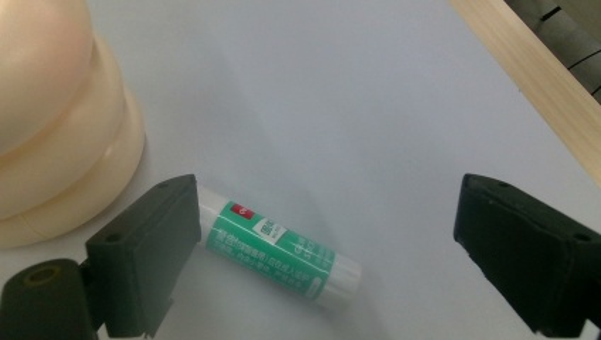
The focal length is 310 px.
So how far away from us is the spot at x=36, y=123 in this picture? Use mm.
91 millimeters or so.
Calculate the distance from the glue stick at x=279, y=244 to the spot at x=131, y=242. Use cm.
Around 8 centimeters.
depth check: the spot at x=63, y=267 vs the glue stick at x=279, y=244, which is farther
I'd go with the glue stick at x=279, y=244.
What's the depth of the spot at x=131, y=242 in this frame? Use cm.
6 centimeters, roughly.
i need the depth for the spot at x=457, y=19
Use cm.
About 26 centimeters.
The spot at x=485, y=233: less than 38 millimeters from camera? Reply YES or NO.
NO
